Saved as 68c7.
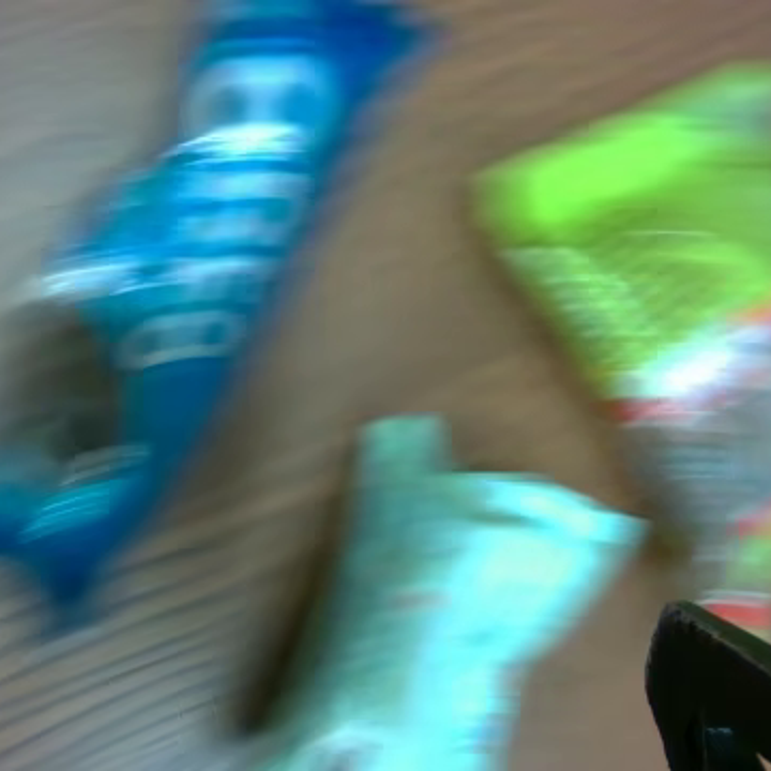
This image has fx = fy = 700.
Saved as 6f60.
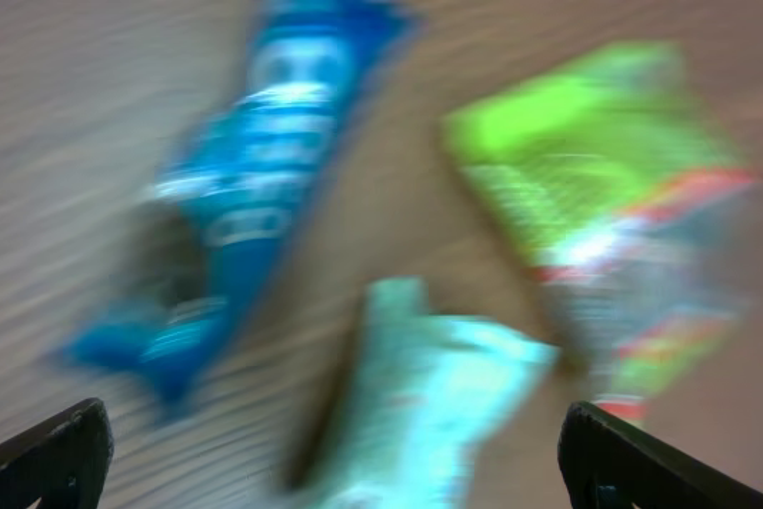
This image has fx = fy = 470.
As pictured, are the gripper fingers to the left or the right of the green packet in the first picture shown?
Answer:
left
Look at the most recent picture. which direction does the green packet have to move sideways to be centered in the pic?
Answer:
left
